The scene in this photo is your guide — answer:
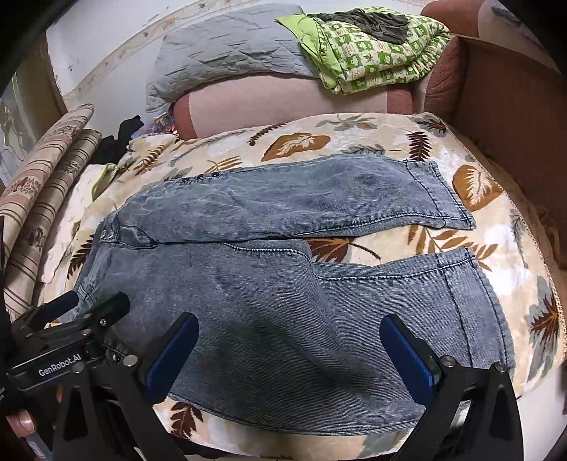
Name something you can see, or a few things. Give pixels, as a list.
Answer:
- thumbnail (26,422)

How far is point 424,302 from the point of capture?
180mm

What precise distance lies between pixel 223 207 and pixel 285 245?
11.0 cm

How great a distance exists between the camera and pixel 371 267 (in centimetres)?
21.5

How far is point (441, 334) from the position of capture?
157 millimetres

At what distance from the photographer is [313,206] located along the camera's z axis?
26.7cm

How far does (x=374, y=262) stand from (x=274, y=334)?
0.425ft

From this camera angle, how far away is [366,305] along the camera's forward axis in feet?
0.623

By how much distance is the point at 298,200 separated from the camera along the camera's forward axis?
0.925ft

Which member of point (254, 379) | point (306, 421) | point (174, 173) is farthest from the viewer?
point (174, 173)

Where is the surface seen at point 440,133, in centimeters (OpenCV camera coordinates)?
(40.4, -30.4, 40.8)

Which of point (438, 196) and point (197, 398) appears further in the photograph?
point (438, 196)

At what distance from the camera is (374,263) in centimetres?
22.2

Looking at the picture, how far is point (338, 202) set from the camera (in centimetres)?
25.2

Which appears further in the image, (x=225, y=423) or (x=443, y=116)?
(x=443, y=116)

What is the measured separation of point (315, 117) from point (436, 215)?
451mm

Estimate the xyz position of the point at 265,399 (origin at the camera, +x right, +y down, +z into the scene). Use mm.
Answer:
(-17, 124, 149)

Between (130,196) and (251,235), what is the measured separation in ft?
1.314
